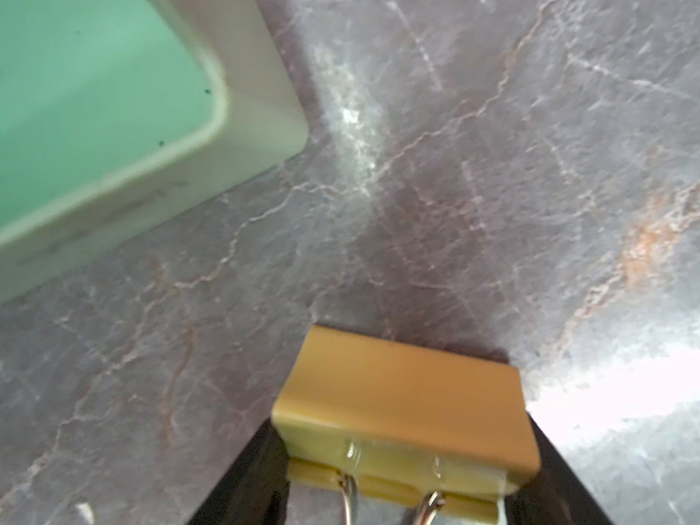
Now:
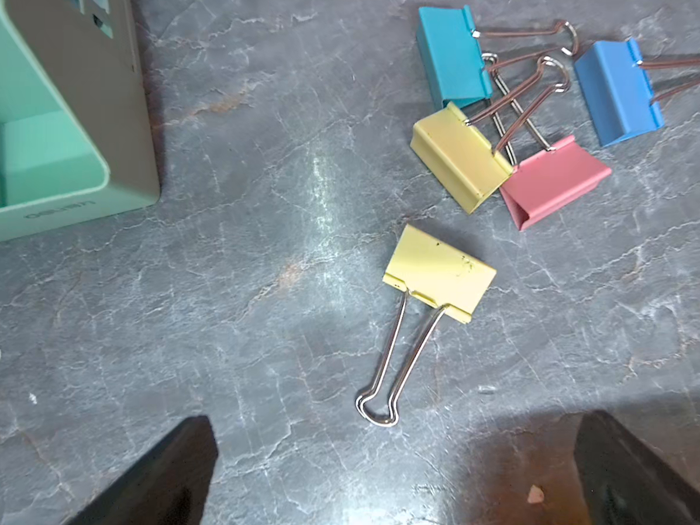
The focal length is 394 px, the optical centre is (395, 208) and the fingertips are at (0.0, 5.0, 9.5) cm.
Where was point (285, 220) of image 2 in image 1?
[616, 122]
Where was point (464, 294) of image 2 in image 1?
out of view
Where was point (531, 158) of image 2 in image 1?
out of view
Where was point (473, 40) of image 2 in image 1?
out of view
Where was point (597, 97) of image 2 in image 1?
out of view
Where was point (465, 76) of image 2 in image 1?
out of view
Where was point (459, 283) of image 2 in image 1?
out of view
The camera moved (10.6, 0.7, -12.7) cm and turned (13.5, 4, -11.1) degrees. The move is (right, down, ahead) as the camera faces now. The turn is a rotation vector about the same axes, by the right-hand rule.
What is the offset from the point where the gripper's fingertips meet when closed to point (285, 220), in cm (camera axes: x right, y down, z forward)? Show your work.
Same point in image 1: (616, 122)
Lens distortion: small
With the camera's turn undone = (616, 122) rotated by (-13.5, -4, 11.1) degrees = (582, 256)
Disparity in x = 582 − 285 = 297 px
Pixels from centre = 582 − 395 = 187 px
Depth = (focal length × move right − pixels from centre × move ahead) ÷ disparity = (394 × 10.6 − 187 × (-12.7)) ÷ 297 = (4176.4 − (-2374.9)) ÷ 297 = 6551.3 ÷ 297 = 22.1 cm
Right of the camera = (x − centre x) × depth ÷ focal length = (285 − 395) × 22.1 ÷ 394 = -6.2 cm
Down from the camera = (y − centre y) × depth ÷ focal length = (220 − 208) × 22.1 ÷ 394 = 0.7 cm
Offset = (right, down, depth) − fingertips = (-6.2, 0.7, 22.1) − (0.0, 5.0, 9.5) = (-6.2, -4.3, 12.6) cm
Between the fingers? no
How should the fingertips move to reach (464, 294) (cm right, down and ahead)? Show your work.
Same point in image 1: out of view, so can't triangulate
Depth ≈ 20.5 cm
Right of the camera ≈ 3.6 cm
Down from the camera ≈ 4.2 cm
Offset = (right, down, depth) − fingertips = (3.6, 4.2, 20.5) − (0.0, 5.0, 9.5) = (3.6, -0.8, 11.0) cm
Between the fingers? no
